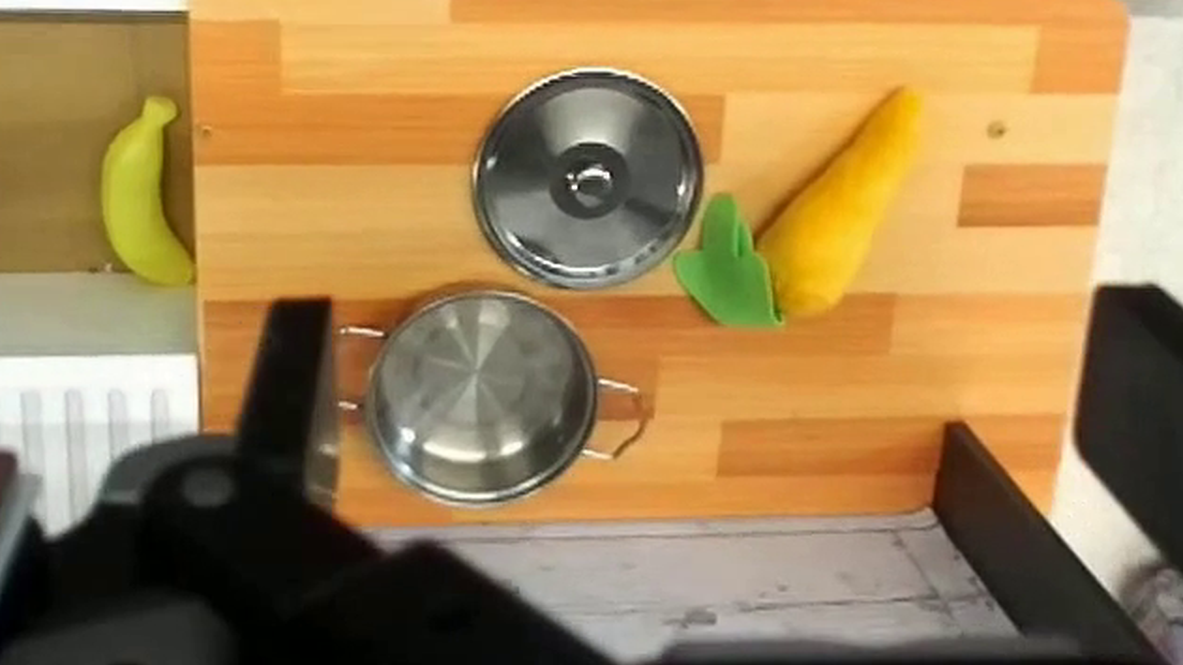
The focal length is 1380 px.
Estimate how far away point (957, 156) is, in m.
0.596
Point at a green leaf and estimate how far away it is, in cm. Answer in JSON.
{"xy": [726, 272], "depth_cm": 59.1}
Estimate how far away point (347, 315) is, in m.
0.594
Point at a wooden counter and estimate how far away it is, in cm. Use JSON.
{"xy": [351, 49], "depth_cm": 56.2}
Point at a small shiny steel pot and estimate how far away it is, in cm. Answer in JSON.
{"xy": [486, 396], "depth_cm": 60.7}
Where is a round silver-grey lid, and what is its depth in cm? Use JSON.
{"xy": [589, 175], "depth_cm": 58.3}
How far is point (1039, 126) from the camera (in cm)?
59.5
